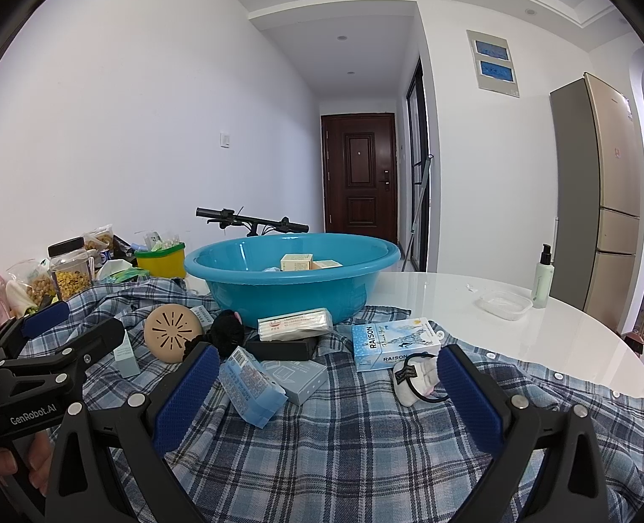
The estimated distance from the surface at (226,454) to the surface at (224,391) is 76 millimeters.
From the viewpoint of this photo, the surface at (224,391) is 224 millimeters away.
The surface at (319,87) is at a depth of 3141 millimeters.
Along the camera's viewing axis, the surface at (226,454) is 155 millimeters out.
